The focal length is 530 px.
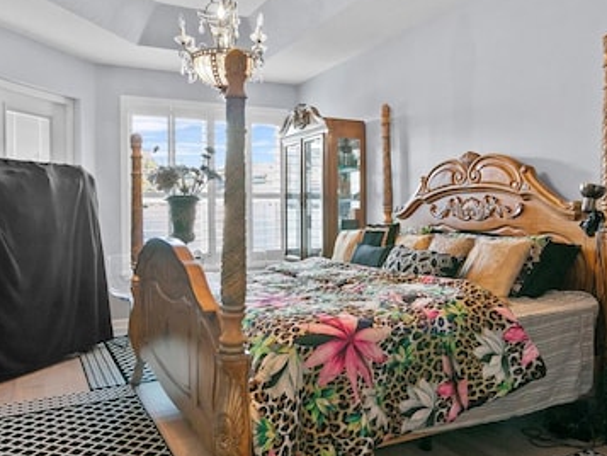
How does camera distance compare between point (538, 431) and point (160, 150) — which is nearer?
point (538, 431)

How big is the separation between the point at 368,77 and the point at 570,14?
202 centimetres

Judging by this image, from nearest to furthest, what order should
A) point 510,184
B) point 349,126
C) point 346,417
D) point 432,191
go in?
point 346,417 → point 510,184 → point 432,191 → point 349,126

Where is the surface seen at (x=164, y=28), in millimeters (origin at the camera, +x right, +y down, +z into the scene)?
(-1209, -1727, 4514)

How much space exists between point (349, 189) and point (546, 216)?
206 cm

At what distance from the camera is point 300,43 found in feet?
14.9

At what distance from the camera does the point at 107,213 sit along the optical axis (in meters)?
5.12

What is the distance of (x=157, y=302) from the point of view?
9.59ft

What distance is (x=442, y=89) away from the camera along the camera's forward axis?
13.2 ft

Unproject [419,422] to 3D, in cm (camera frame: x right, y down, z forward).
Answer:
(46, 78, 212)

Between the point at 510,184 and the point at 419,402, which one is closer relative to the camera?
the point at 419,402

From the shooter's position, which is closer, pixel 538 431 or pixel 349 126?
pixel 538 431

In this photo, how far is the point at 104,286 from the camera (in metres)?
4.36

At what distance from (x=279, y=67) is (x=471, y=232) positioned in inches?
107

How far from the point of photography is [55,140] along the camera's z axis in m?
4.86

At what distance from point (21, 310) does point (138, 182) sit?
48.2 inches

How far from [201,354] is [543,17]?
2840mm

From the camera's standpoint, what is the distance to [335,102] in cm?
538

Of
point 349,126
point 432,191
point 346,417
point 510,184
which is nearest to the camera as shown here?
point 346,417

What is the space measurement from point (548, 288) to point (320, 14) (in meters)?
2.55

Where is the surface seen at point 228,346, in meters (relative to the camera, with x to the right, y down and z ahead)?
(-0.26, 0.40, 1.78)

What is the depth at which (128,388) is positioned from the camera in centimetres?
337

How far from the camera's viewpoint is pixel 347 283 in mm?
2945
